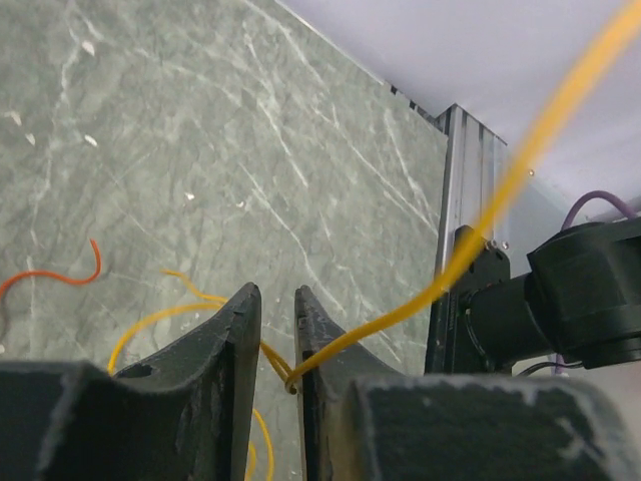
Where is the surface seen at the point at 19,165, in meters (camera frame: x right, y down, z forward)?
(-0.164, -0.041, 0.224)

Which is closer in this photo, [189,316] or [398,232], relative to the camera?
[189,316]

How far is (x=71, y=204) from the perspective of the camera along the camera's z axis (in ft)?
0.76

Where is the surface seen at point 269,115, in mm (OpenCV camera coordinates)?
(-42, -102, 351)

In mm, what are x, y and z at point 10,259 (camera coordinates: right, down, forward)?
(-154, 9, 203)

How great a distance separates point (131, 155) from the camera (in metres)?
0.27

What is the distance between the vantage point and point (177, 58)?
1.051 ft

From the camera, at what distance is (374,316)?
1.061ft

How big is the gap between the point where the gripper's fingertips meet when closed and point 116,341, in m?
0.12

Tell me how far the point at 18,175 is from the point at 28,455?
9.63 inches

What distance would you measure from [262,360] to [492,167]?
0.39 m

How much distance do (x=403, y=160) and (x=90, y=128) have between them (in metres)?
0.28

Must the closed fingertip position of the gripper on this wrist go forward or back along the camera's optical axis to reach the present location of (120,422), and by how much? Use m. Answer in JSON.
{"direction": "back", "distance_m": 0.109}

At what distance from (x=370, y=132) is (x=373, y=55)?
0.481 ft

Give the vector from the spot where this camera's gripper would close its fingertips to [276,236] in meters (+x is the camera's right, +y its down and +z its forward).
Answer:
(-0.016, -0.021, 0.155)

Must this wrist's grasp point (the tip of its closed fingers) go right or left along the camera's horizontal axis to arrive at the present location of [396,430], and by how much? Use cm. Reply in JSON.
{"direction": "right", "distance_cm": 2.1}

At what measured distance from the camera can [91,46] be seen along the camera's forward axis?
28.2cm

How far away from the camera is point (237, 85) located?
0.34m

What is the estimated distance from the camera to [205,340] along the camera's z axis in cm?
9.3

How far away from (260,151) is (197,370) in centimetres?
26.9

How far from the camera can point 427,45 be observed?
49.4 cm

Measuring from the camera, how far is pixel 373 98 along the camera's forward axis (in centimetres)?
44.9

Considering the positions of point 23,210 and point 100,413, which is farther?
point 23,210

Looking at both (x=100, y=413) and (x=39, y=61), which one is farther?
(x=39, y=61)

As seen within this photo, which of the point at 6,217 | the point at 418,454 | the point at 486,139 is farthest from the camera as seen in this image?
the point at 486,139

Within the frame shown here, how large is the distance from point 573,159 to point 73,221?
0.58 m

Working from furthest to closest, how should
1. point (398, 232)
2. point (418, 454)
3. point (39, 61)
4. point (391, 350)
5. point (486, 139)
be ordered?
point (486, 139), point (398, 232), point (391, 350), point (39, 61), point (418, 454)
